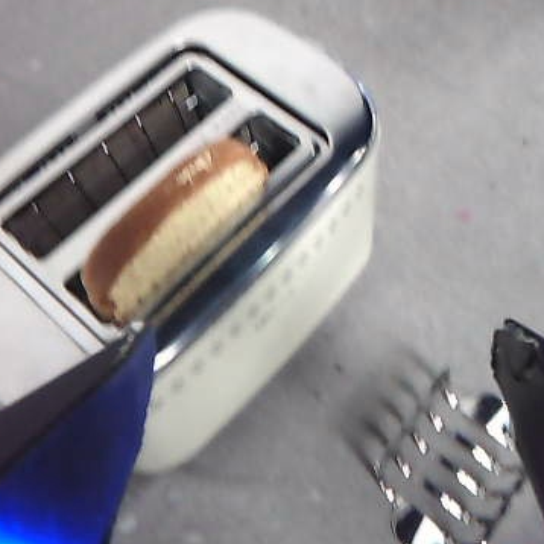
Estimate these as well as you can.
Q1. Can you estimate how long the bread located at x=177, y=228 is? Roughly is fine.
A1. 4 inches.

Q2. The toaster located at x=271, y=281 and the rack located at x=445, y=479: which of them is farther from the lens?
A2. The rack.

